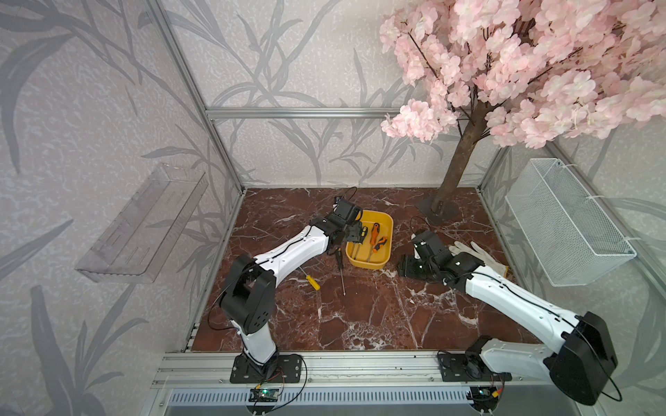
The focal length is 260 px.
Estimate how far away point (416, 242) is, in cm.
64.4
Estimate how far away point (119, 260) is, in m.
0.628
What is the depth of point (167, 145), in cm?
79.5
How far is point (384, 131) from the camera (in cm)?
57.6
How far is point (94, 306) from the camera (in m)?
0.573
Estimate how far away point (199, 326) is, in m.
0.829
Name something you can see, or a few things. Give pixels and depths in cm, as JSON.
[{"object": "aluminium front rail", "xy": [318, 368], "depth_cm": 76.2}, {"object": "artificial cherry blossom tree", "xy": [536, 74], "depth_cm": 56.6}, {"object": "right circuit board with wires", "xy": [486, 398], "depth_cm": 72.6}, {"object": "dark metal tree base plate", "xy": [453, 214], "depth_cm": 112.6}]
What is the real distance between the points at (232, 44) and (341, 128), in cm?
45.0
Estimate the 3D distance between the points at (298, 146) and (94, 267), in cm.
75.0
